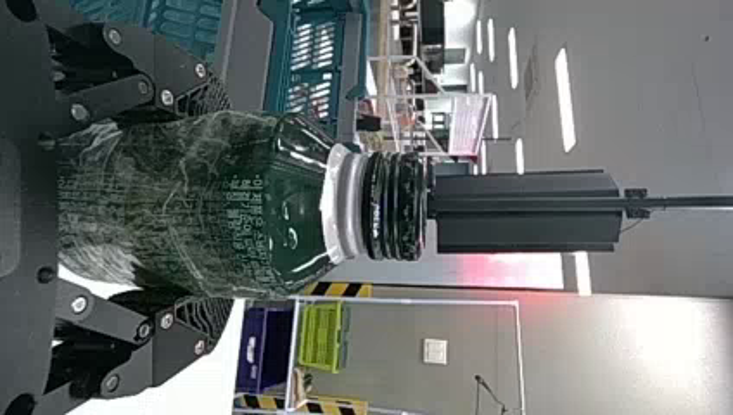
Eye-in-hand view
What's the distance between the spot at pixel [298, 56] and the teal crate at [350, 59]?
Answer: 0.09 meters.
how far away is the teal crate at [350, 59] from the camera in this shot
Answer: 0.62 meters.
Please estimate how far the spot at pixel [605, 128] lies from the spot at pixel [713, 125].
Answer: 1.31 meters.
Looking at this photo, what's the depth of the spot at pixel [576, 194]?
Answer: 1.43 meters.
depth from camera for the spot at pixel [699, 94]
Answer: 2.22 meters.
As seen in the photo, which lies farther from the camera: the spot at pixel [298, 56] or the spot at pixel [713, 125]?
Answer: The spot at pixel [713, 125].
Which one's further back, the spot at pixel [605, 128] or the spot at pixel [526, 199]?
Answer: The spot at pixel [605, 128].
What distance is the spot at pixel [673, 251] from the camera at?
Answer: 2.43 meters.
